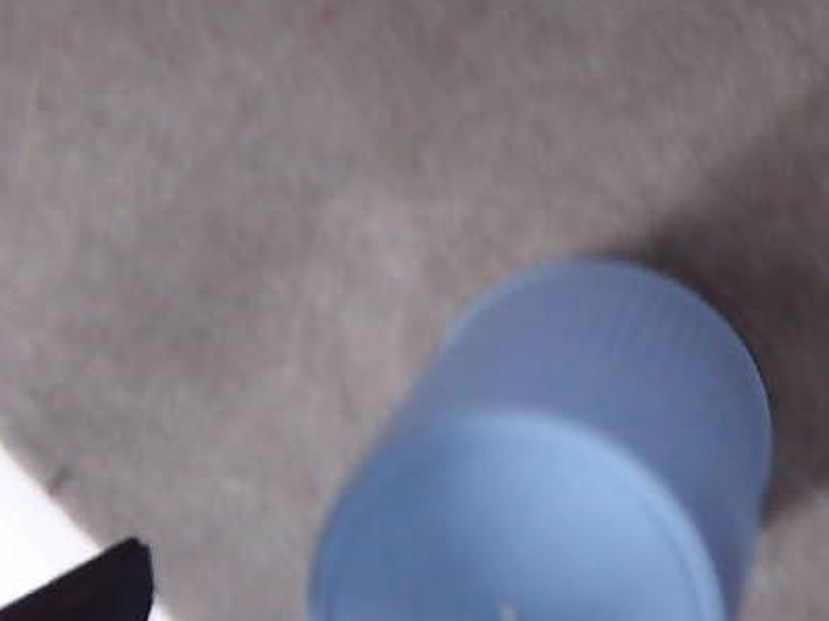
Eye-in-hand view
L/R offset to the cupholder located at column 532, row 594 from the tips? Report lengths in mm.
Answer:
Right: 3 millimeters
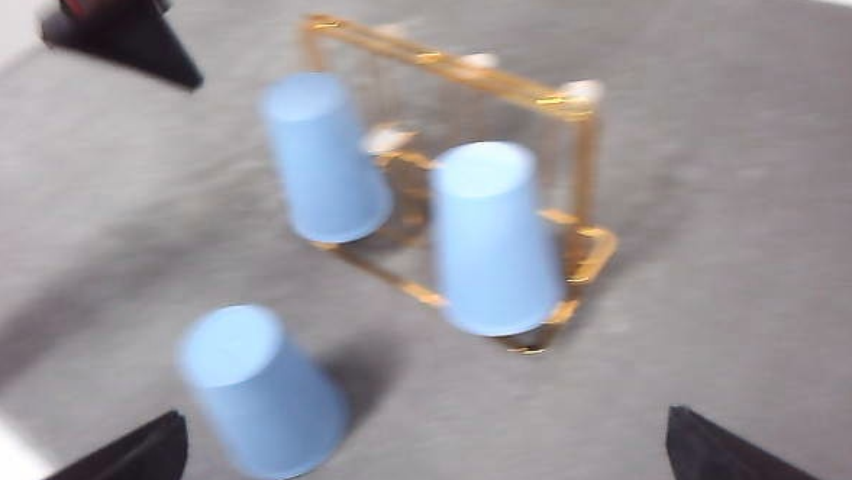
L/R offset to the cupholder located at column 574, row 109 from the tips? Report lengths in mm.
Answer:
Right: 85 millimeters
